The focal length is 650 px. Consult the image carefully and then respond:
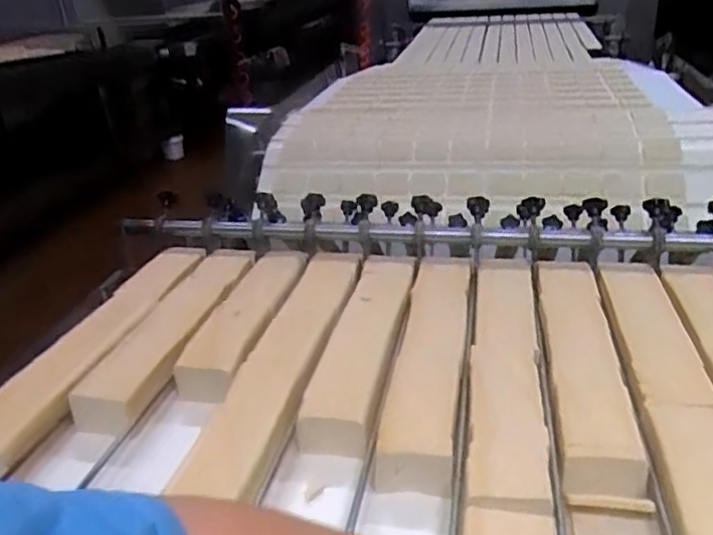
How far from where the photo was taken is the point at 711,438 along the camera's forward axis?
2.122 feet

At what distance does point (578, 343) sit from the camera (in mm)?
812

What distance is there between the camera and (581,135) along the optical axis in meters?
1.65

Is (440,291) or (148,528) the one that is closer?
(148,528)

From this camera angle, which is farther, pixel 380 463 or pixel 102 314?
pixel 102 314

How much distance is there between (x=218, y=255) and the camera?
1099 mm

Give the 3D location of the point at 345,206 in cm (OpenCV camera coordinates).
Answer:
(-2.2, -12.2, 130.7)

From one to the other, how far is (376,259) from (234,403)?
0.36 meters

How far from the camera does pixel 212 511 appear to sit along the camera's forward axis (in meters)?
0.35

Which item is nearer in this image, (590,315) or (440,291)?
(590,315)

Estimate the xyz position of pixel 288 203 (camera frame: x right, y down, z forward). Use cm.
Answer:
(-16.0, -15.0, 153.0)

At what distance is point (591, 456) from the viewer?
63.4 cm

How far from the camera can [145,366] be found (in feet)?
2.65

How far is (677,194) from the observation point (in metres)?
1.42

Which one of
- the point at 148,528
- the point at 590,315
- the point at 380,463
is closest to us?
the point at 148,528

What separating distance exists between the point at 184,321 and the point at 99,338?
112 millimetres

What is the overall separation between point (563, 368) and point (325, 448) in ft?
0.97

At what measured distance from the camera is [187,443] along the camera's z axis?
780 millimetres

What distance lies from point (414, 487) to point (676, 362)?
342mm

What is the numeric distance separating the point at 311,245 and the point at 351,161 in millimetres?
482

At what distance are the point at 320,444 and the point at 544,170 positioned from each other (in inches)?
41.48

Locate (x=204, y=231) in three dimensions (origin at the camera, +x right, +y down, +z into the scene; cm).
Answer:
(-26.0, -6.1, 111.7)

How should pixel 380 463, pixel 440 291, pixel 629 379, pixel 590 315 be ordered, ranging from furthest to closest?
pixel 440 291 → pixel 590 315 → pixel 629 379 → pixel 380 463
